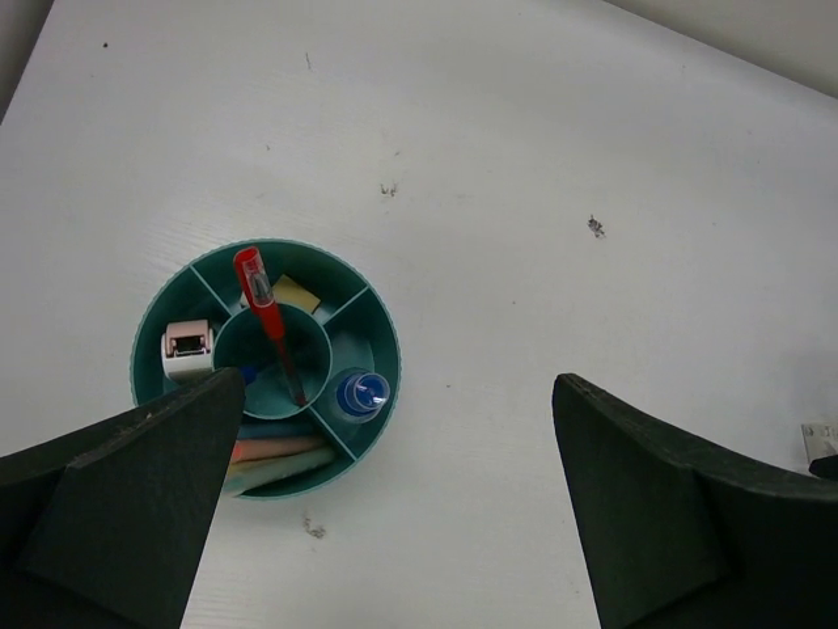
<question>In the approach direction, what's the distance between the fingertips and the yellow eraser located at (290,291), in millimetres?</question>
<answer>~158 millimetres</answer>
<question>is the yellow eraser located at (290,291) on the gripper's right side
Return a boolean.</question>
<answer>false</answer>
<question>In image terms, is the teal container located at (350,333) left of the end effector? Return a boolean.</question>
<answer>true</answer>
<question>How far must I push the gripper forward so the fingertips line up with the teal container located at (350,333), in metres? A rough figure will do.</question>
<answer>~0.14 metres</answer>
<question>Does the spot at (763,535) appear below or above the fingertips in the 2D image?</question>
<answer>below</answer>
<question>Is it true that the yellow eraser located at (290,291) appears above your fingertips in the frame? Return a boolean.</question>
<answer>true</answer>
